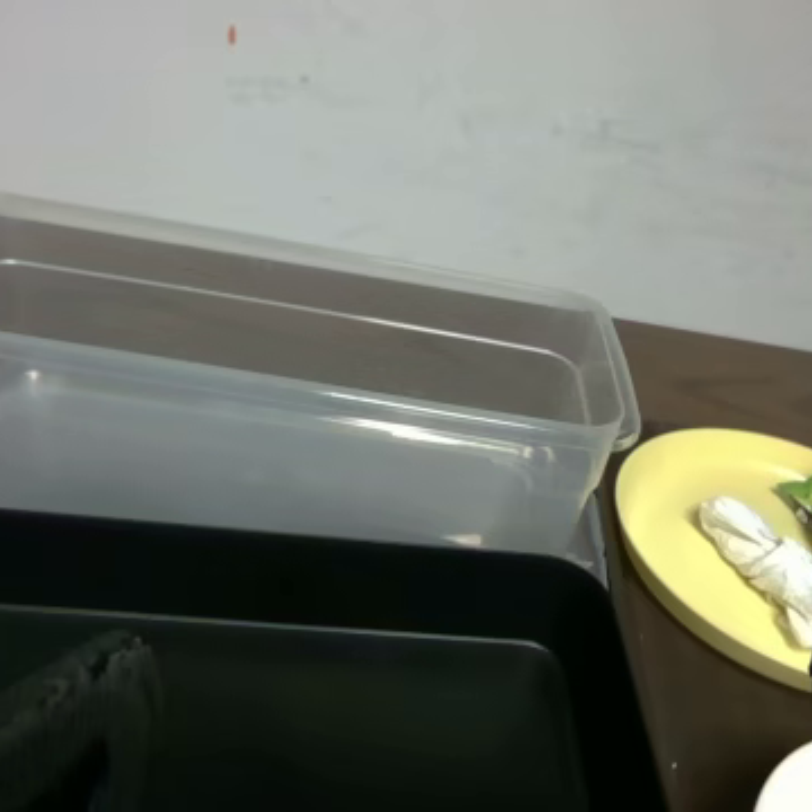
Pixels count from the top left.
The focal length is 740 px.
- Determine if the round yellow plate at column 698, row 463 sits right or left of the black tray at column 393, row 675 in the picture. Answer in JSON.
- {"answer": "right"}
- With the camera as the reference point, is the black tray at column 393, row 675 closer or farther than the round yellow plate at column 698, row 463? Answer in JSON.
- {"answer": "closer"}
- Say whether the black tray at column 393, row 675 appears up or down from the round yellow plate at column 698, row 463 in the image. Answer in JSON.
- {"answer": "down"}
